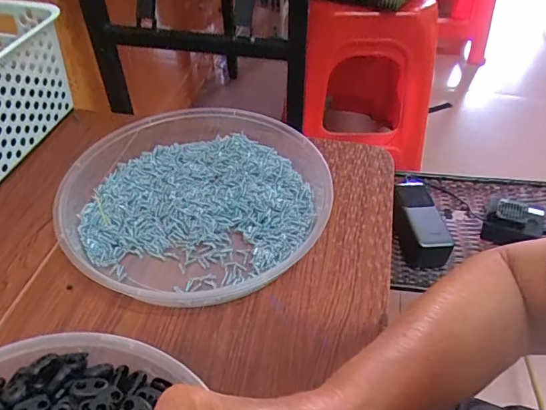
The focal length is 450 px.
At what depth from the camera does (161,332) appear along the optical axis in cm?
33.9

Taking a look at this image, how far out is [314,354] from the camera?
32.4 centimetres

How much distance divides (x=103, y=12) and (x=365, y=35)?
55.6 cm

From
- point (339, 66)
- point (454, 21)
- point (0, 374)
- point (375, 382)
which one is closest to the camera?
point (375, 382)

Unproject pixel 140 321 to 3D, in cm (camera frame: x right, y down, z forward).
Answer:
(-10.2, 8.9, 34.6)

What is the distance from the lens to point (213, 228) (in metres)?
0.401

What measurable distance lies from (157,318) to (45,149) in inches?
11.01

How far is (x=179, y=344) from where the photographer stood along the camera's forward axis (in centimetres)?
33.3

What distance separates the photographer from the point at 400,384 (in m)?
0.223

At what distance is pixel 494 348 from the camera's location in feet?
0.919

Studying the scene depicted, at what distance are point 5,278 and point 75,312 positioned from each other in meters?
0.073

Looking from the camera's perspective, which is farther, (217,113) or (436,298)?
(217,113)

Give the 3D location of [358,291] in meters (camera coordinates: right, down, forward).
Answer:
(0.069, 0.071, 0.369)

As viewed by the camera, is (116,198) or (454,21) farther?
(454,21)

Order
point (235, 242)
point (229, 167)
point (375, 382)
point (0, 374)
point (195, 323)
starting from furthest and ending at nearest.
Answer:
point (229, 167), point (235, 242), point (195, 323), point (0, 374), point (375, 382)

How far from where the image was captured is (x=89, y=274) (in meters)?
0.334

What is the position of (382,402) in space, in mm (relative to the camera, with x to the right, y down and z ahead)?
(51, 92, 210)

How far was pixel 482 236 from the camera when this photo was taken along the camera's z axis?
0.675m

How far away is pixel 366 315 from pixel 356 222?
0.096 meters

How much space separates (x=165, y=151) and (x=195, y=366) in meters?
0.241

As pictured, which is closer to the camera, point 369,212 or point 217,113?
point 369,212

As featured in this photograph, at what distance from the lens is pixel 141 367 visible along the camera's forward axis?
11.22 inches

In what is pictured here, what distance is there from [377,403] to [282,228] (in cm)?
20.8
